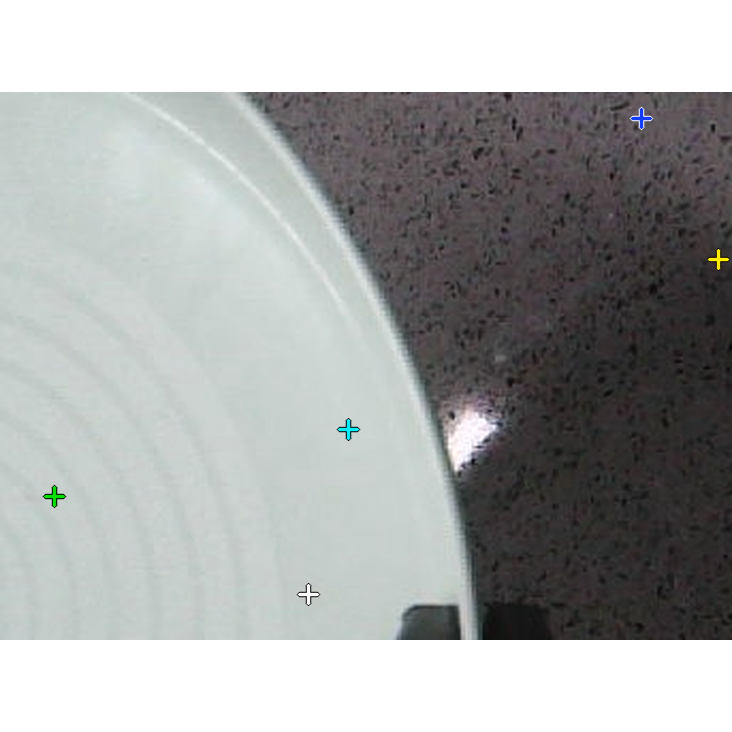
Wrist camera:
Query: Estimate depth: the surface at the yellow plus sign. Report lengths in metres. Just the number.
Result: 0.271
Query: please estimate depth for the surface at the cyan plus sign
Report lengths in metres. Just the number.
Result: 0.134
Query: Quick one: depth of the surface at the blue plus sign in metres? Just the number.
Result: 0.291
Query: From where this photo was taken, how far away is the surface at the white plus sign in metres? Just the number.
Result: 0.137
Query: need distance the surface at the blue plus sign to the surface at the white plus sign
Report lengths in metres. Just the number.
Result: 0.201
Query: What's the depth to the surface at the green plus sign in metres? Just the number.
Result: 0.154
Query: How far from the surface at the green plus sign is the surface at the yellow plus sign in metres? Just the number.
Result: 0.186
